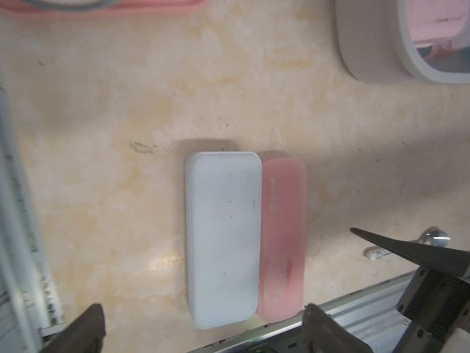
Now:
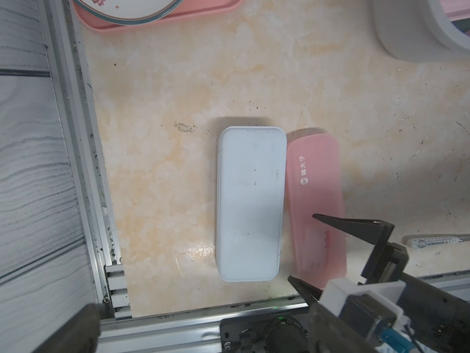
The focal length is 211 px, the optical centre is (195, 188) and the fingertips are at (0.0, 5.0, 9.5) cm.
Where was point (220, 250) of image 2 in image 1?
[194, 295]
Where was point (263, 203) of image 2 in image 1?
[241, 237]
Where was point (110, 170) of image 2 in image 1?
[41, 206]
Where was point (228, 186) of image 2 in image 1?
[200, 220]
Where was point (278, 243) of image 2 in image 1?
[256, 278]
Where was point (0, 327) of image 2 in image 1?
out of view
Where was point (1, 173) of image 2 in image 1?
out of view
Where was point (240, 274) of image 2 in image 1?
[216, 318]
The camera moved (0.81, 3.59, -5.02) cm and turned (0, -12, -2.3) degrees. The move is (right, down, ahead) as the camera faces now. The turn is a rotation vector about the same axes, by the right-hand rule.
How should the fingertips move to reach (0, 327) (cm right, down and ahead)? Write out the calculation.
Same point in image 1: out of view, so can't triangulate
Estimated depth ~ 22.6 cm
Right of the camera ~ -21.1 cm
Down from the camera ~ 13.9 cm
Offset = (right, down, depth) - fingertips = (-21.1, 13.9, 22.6) - (0.0, 5.0, 9.5) = (-21.1, 8.9, 13.1) cm
Between the fingers? no
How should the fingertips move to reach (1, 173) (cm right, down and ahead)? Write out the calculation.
Same point in image 1: out of view, so can't triangulate
Estimated depth ~ 23.7 cm
Right of the camera = (x - centre x) * depth / focal length = (1 - 195) * 23.7 / 211 = -21.8 cm
Down from the camera = (y - centre y) * depth / focal length = (173 - 188) * 23.7 / 211 = -1.7 cm
Offset = (right, down, depth) - fingertips = (-21.8, -1.7, 23.7) - (0.0, 5.0, 9.5) = (-21.8, -6.7, 14.2) cm
Between the fingers? no
